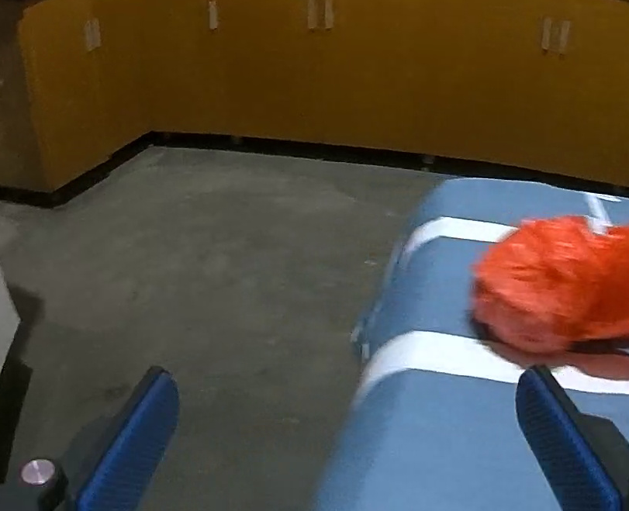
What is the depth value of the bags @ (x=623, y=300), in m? 0.19
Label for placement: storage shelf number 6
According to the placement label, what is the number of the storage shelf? The storage shelf is number 6.
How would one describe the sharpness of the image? Somewhat soft and blurry.
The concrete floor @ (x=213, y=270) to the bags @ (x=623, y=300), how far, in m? 1.08
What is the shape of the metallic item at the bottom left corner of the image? The metallic item is round, like a disc.
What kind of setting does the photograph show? The photograph shows an indoor room with a plain grey floor and a row of brown cabinets along the wall.
